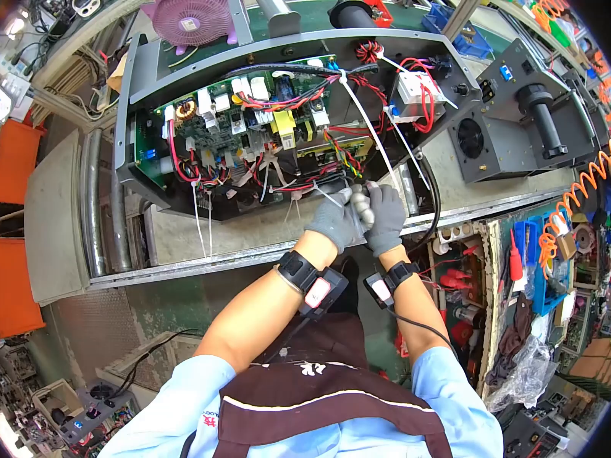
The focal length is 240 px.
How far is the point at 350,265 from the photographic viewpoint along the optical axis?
4.221ft

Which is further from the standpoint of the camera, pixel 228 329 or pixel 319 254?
pixel 319 254

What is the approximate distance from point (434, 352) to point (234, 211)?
0.508 meters

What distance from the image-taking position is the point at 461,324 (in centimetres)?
92.8

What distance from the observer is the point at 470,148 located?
0.507 metres

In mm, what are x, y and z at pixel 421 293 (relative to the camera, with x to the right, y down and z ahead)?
(210, 114, 377)

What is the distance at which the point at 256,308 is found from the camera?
0.282 metres

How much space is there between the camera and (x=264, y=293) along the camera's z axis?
29.2cm

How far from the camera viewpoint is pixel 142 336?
1292 millimetres

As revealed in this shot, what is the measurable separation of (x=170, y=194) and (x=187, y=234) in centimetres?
25.2

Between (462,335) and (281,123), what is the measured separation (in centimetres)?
122.4

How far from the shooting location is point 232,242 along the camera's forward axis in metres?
0.567

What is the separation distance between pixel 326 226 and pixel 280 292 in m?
0.112

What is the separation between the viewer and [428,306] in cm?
35.9

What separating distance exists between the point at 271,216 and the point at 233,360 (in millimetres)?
375

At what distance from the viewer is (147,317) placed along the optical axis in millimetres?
1294

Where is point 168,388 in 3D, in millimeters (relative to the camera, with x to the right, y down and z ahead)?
(-146, 172, 178)

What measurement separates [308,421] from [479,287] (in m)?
1.053

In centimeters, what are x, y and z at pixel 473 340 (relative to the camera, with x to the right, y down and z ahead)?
(89.0, 56.9, 88.9)
